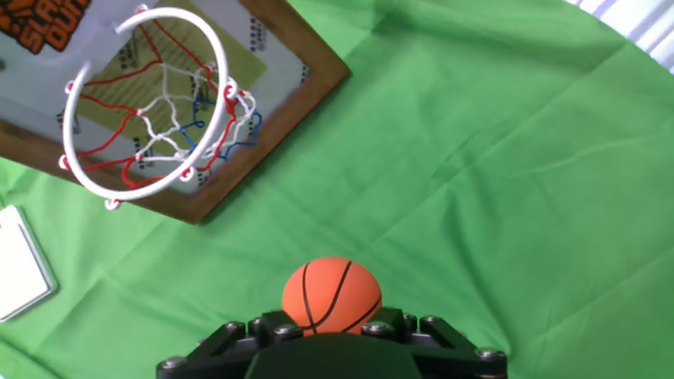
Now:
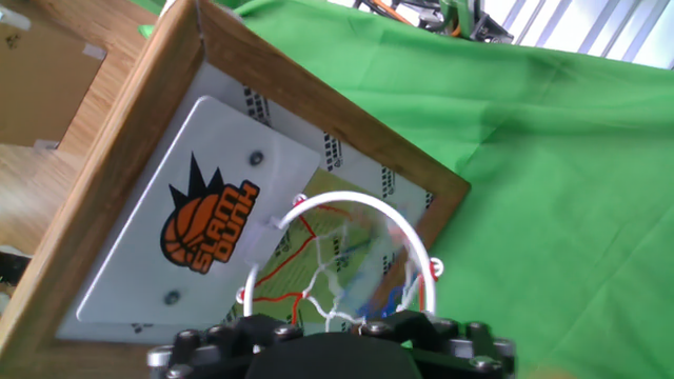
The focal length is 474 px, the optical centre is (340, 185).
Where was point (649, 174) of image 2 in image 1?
[507, 90]
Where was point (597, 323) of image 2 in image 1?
[426, 218]
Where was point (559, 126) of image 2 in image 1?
[441, 28]
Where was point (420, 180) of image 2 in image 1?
[293, 45]
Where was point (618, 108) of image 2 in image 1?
[497, 21]
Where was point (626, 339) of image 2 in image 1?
[446, 236]
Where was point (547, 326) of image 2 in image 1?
[383, 213]
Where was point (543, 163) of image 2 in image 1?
[419, 62]
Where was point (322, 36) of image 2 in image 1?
out of view
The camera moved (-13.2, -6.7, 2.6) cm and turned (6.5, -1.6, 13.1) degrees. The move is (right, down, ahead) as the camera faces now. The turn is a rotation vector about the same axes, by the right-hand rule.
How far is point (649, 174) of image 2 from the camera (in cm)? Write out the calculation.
Match in image 1: (507, 90)
Lens distortion: small
Without the rotation = (507, 90) rotated by (-6.5, 1.6, -13.1) degrees = (499, 108)
Parallax in x = 499 − 649 = -150 px
Pixels from centre = 499 − 340 = 159 px
Depth = (focal length × move right − pixels from centre × move ahead) ÷ parallax = (474 × (-13.2) − 159 × 2.6) ÷ (-150) = (-6256.8 − 413.4) ÷ (-150) = -6670.2 ÷ (-150) = 44.5 cm
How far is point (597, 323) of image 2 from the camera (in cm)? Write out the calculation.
Match in image 1: (426, 218)
Lens distortion: small
Without the rotation = (426, 218) rotated by (-6.5, 1.6, -13.1) degrees = (452, 250)
Parallax in x = 452 − 597 = -145 px
Pixels from centre = 452 − 340 = 112 px
Depth = (focal length × move right − pixels from centre × move ahead) ÷ parallax = (474 × (-13.2) − 112 × 2.6) ÷ (-145) = (-6256.8 − 291.2) ÷ (-145) = -6548 ÷ (-145) = 45.2 cm
